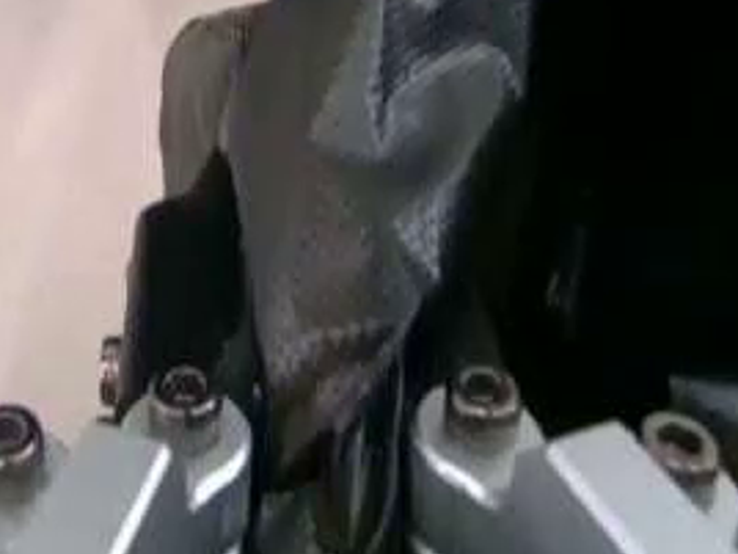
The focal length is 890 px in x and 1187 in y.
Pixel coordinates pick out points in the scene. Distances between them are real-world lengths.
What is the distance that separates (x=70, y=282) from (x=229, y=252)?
31.7 centimetres

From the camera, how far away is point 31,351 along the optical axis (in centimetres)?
40.0

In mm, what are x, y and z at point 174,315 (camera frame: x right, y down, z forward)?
(-22, 3, 97)

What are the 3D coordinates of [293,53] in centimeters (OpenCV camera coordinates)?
(-0.9, -2.0, 10.5)

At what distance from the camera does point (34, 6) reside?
33.9 cm

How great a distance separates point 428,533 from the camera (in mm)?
94

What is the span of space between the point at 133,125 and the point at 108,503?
0.319 metres

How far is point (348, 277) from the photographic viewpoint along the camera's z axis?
9.9cm

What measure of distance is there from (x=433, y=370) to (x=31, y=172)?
0.310 meters

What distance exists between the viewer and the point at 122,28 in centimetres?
35.8

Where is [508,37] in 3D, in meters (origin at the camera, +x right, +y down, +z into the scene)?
(0.015, -0.020, 0.102)

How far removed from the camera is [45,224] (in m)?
0.379

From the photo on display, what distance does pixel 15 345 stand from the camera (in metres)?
0.396

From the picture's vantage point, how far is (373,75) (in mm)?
100

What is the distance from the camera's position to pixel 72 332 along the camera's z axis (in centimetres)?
40.7
